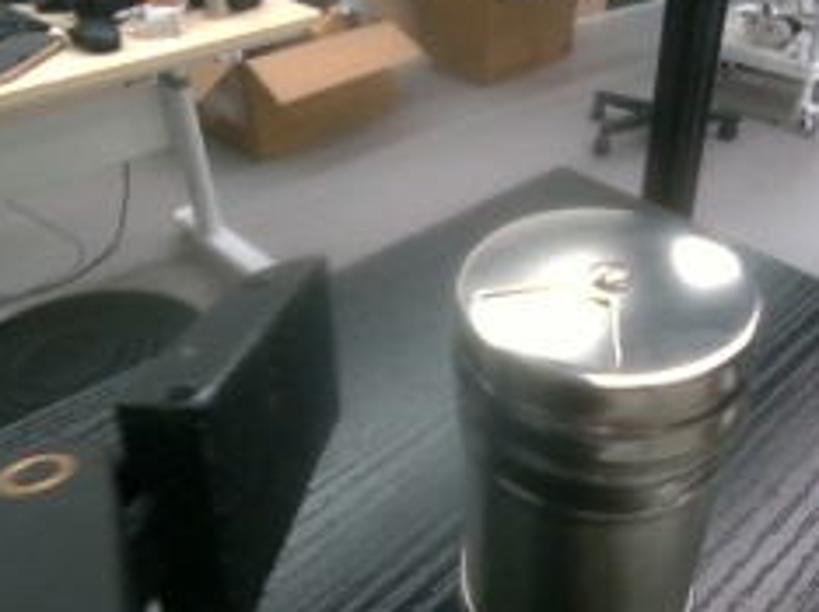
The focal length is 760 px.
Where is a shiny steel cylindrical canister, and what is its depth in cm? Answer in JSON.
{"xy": [603, 442], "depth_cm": 8.9}
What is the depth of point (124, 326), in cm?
93.2
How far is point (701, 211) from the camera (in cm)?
202.2
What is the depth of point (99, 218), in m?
1.896
